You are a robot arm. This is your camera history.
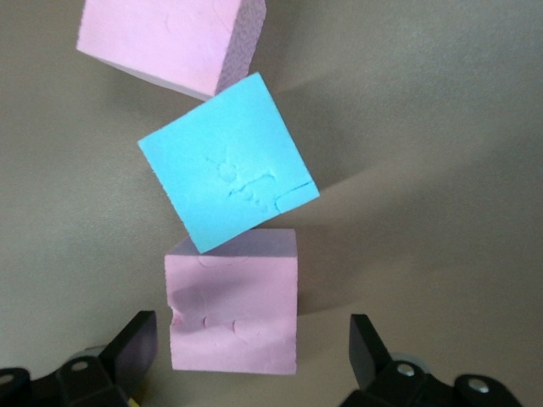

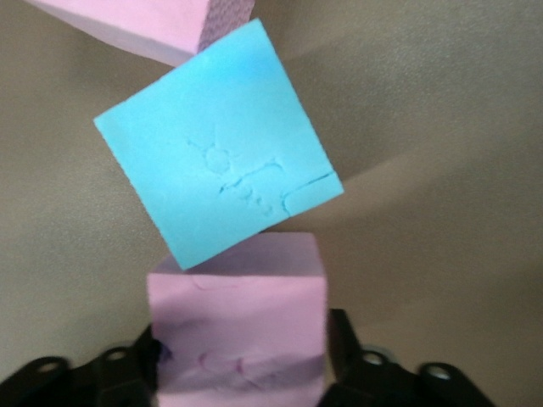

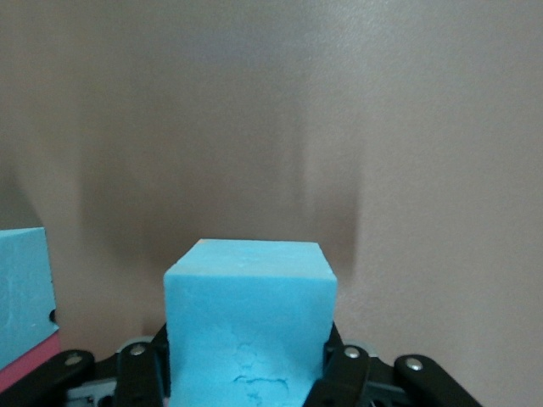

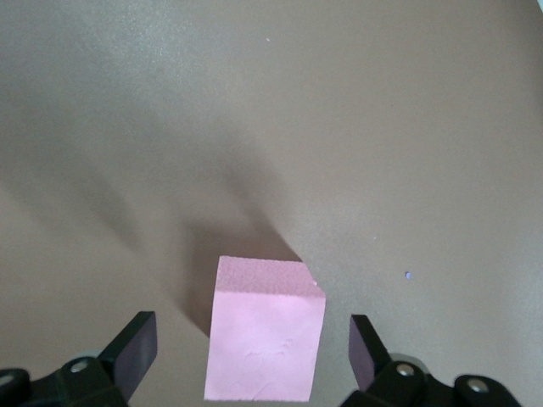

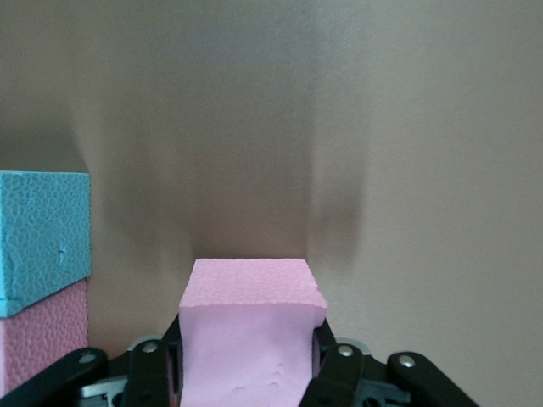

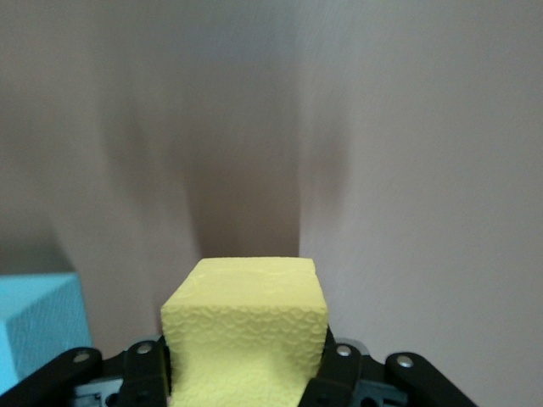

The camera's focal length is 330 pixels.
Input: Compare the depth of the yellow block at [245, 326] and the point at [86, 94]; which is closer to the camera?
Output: The yellow block at [245, 326].
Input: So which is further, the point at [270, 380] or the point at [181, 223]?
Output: The point at [181, 223].
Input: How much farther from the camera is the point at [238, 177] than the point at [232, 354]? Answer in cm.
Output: 8.4 centimeters.
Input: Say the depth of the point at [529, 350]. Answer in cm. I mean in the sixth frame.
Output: 21.9 centimeters.
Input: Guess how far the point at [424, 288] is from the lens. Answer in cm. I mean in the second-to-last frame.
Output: 18.7 centimeters.
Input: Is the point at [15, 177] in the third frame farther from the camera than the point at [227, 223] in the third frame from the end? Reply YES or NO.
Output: NO.
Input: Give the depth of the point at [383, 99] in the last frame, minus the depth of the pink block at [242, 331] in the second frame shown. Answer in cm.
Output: 7.3 centimeters.
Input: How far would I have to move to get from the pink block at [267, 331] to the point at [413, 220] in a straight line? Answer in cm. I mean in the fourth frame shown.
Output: 13.7 centimeters.
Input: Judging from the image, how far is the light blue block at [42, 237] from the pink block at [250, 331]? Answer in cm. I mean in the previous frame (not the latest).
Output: 10.8 centimeters.
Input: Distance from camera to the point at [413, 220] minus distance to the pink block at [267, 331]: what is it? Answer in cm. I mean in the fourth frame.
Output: 6.5 centimeters.
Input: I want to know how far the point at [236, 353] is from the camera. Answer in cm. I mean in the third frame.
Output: 11.6 centimeters.
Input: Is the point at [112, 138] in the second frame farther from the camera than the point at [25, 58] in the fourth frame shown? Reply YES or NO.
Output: NO.
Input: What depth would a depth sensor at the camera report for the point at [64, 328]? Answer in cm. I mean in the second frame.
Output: 18.9 centimeters.
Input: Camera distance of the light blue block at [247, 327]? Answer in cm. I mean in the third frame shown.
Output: 11.4 centimeters.
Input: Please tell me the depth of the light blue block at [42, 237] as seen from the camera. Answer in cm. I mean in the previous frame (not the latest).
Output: 15.2 centimeters.
